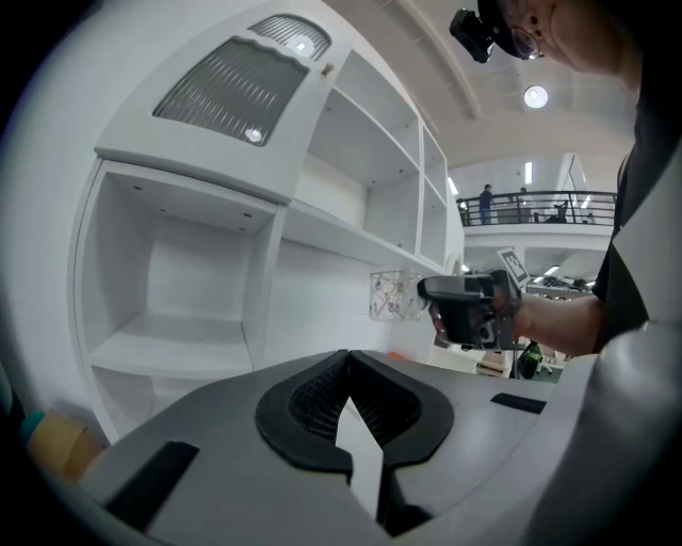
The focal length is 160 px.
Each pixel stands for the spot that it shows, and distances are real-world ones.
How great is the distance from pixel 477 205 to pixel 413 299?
4566mm

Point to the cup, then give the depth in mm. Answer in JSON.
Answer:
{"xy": [394, 295], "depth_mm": 224}

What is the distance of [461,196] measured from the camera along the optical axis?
11.359 ft

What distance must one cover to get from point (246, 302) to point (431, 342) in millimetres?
738

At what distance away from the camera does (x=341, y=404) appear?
8.8 centimetres

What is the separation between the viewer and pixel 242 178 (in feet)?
0.536

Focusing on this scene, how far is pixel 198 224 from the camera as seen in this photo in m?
0.309

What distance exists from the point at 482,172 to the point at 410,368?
526.6 centimetres

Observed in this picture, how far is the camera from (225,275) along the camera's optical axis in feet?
1.184

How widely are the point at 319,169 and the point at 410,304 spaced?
0.534 metres

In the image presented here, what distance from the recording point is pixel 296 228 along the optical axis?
13.26 inches

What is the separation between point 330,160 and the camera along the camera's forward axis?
50.7cm

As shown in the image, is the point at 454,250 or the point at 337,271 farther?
the point at 454,250

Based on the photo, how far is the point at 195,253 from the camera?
0.312 m

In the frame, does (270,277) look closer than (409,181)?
Yes

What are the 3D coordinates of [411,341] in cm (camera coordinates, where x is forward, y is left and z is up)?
(71.3, -32.3, -33.6)

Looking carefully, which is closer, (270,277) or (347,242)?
(270,277)

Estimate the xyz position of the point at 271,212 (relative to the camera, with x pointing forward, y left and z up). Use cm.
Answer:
(20.8, 10.4, 8.4)
